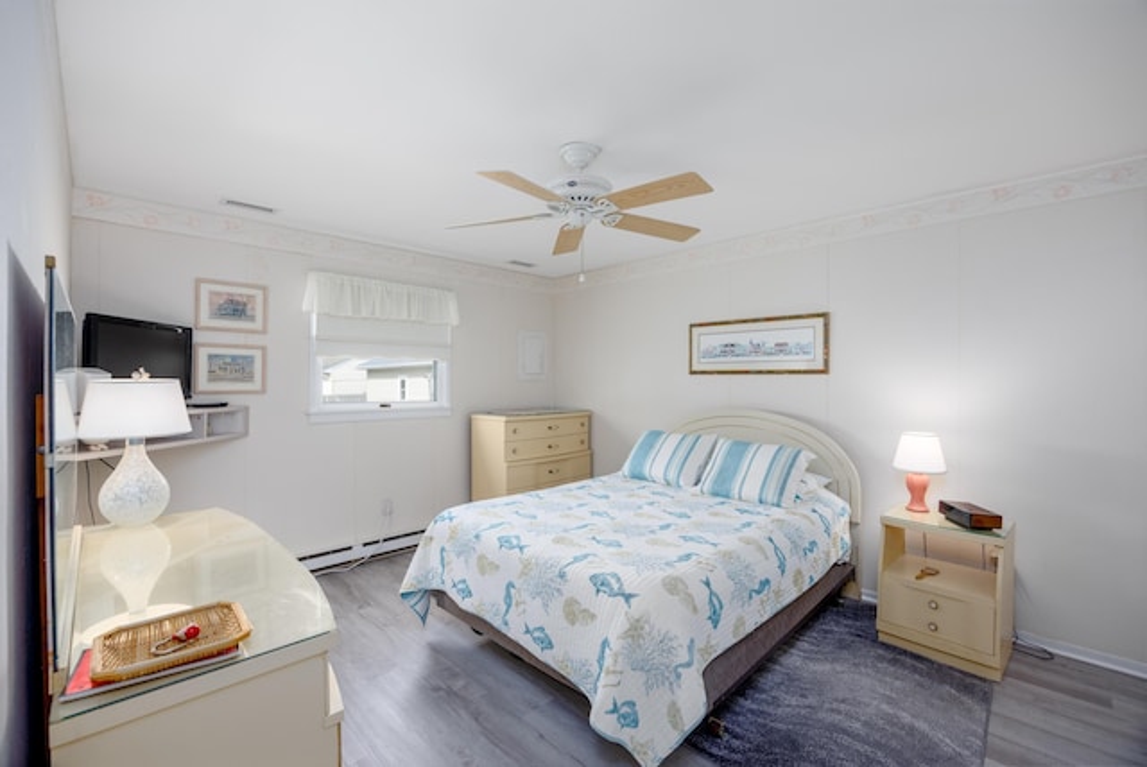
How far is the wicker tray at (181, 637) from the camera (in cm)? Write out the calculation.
Opposite edges: (91, 662), (249, 620)
Actual size ≈ 34.2 cm
Size in the image = √((249 - 91)² + (662 - 620)²) = 163 px
Focal length ≈ 520 px
Depth = focal length × actual size / size in the image = 520 × 34.2 / 163 = 109.1 cm
